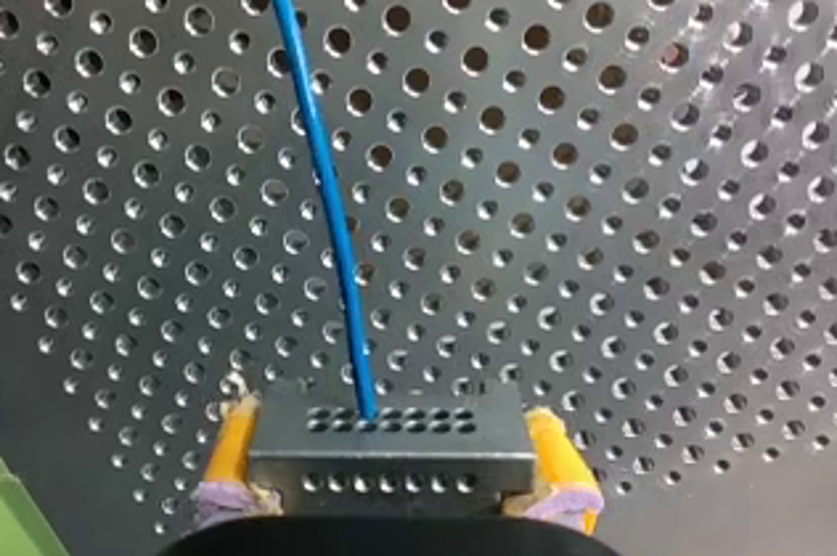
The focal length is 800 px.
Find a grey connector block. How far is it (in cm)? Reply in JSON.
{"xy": [388, 432], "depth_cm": 12.3}
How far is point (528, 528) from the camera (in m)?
0.086
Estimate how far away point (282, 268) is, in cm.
30.0
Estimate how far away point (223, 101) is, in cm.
26.8
